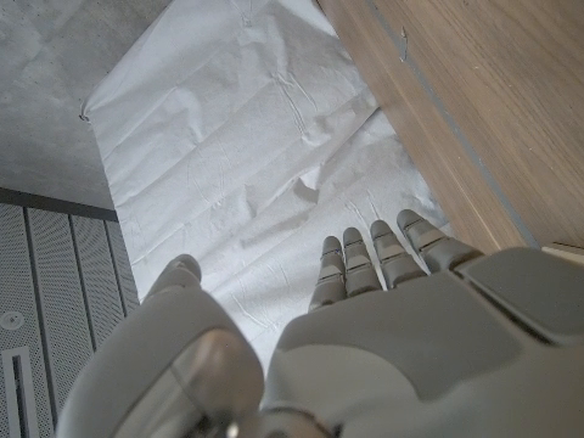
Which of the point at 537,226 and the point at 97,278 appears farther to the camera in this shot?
the point at 97,278

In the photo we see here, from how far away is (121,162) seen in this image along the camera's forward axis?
36.51 inches

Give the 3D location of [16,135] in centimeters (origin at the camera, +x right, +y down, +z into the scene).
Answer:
(-110.9, -30.7, 105.8)

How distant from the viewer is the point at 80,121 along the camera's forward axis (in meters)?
1.12

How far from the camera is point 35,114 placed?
1025mm

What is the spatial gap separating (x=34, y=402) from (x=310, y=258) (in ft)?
4.02

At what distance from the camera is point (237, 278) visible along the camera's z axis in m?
0.70

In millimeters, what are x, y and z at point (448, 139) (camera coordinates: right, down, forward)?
(225, -105, 402)

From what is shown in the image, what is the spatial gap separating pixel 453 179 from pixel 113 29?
3.657 ft

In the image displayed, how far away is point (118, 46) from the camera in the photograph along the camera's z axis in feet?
3.14

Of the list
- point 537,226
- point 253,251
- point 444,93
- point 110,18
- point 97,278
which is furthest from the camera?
point 97,278

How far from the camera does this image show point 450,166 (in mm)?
442

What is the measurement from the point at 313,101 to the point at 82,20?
0.79 m

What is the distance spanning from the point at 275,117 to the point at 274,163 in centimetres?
11.6

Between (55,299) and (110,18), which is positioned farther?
(55,299)

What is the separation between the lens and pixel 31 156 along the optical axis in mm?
1166

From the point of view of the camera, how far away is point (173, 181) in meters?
0.83

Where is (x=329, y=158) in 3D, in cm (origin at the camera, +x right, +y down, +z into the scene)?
(9.1, -13.7, 68.2)

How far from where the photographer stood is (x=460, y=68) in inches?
11.31

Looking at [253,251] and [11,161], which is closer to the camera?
[253,251]

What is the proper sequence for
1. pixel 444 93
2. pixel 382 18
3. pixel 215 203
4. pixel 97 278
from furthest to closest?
pixel 97 278 > pixel 215 203 > pixel 382 18 > pixel 444 93

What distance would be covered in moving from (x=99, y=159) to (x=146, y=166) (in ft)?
2.18

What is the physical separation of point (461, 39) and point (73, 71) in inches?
47.90
